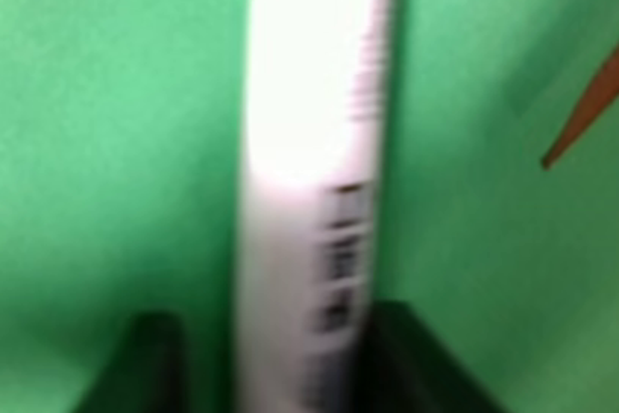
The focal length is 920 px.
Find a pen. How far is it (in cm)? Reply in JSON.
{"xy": [326, 164], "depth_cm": 9.6}
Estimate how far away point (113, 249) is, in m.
0.116
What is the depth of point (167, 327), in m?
0.115
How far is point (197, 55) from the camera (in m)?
0.108
